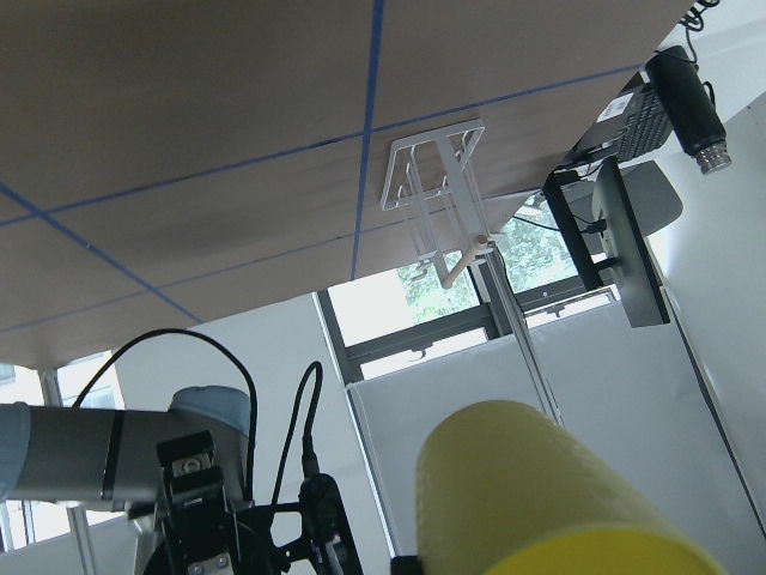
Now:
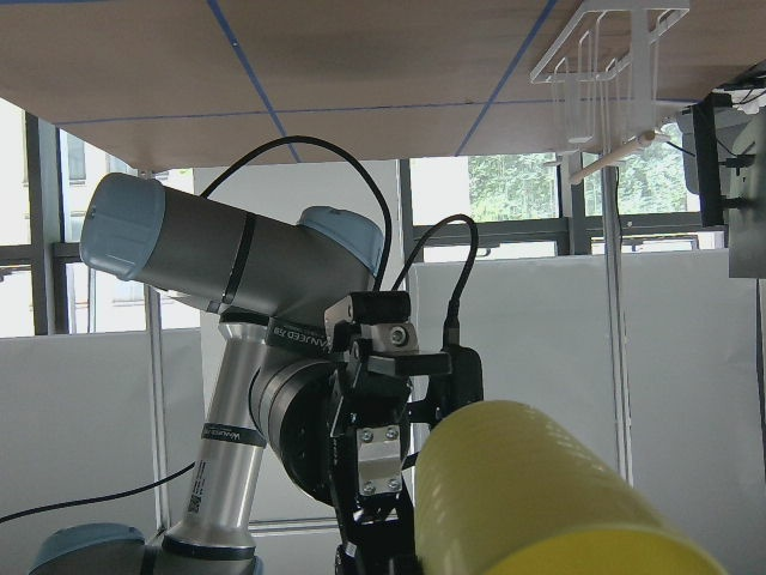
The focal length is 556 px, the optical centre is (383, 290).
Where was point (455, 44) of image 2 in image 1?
[299, 197]
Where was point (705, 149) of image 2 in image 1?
[565, 222]
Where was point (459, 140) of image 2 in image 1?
[347, 268]
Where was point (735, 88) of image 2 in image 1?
[573, 166]
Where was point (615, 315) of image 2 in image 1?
[542, 391]
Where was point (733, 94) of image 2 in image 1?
[577, 169]
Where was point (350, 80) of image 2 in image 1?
[216, 247]
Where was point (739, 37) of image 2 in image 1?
[543, 135]
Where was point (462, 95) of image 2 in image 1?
[329, 233]
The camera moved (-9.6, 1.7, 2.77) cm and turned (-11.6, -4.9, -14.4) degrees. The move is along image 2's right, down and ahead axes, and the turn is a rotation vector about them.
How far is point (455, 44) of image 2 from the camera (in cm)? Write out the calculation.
Same point in image 1: (299, 197)
Lens distortion: small
Without the rotation = (299, 197) rotated by (11.6, 4.9, 14.4) degrees = (385, 64)
Parallax in x = 385 − 455 = -70 px
Pixels from centre = 385 − 383 = 2 px
Depth = (focal length × move right − pixels from centre × move ahead) ÷ parallax = (556 × (-9.6) − 2 × 2.77) ÷ (-70) = (-5337.6 − 5.54) ÷ (-70) = -5343.14 ÷ (-70) = 76.3 cm
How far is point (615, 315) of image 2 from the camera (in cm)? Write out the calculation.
Same point in image 1: (542, 391)
Lens distortion: small
Without the rotation = (542, 391) rotated by (11.6, 4.9, 14.4) degrees = (574, 322)
Parallax in x = 574 − 615 = -41 px
Pixels from centre = 574 − 383 = 191 px
Depth = (focal length × move right − pixels from centre × move ahead) ÷ parallax = (556 × (-9.6) − 191 × 2.77) ÷ (-41) = (-5337.6 − 529.07) ÷ (-41) = -5866.67 ÷ (-41) = 143.1 cm
